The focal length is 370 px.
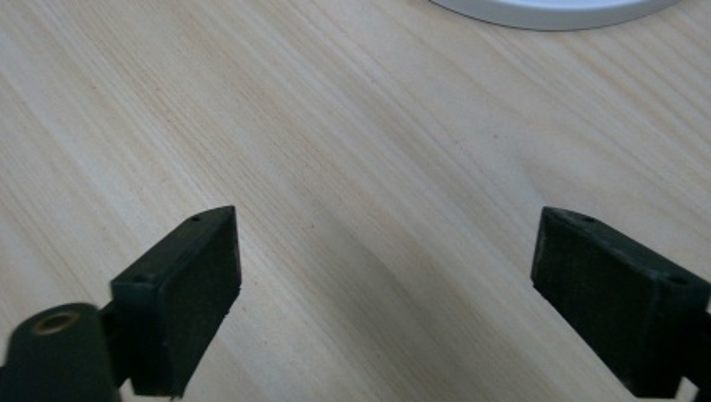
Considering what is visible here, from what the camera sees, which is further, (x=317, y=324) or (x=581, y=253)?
(x=317, y=324)

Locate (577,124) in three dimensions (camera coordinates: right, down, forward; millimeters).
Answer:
(90, -31, 146)

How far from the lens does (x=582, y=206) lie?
14.0 cm

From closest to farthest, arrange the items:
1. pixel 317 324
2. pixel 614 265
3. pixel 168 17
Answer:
pixel 614 265 < pixel 317 324 < pixel 168 17

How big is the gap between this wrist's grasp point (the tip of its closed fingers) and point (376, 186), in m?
0.04

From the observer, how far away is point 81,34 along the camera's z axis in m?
0.16

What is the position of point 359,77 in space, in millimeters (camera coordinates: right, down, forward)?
(2, -51, 153)

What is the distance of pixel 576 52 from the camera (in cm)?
15.1

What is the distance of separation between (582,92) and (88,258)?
0.21m

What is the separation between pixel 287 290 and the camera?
5.50 inches

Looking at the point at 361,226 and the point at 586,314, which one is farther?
the point at 361,226

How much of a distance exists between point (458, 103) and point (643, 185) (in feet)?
0.26

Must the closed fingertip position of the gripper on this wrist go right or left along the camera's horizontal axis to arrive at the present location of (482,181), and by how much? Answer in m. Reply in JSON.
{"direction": "right", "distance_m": 0.041}

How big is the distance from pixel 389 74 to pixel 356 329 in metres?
0.10

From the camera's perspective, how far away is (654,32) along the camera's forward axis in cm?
15.0

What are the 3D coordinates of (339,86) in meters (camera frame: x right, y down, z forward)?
(-0.006, -0.048, 0.152)

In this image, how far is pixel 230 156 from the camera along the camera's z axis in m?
0.15

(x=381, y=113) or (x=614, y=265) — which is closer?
(x=614, y=265)

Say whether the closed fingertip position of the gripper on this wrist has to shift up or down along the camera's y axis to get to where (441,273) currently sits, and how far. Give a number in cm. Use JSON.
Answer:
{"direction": "down", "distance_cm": 2.1}

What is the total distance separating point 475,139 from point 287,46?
0.291 feet

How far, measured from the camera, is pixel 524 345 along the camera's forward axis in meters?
0.13

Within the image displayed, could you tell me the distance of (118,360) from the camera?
0.208 ft

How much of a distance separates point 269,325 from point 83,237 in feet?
0.28

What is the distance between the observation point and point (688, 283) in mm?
61

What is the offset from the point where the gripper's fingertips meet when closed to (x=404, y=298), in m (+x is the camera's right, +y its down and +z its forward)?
(0.010, 0.031, 0.025)

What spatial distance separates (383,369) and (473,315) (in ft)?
0.13

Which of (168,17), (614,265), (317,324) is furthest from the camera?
(168,17)
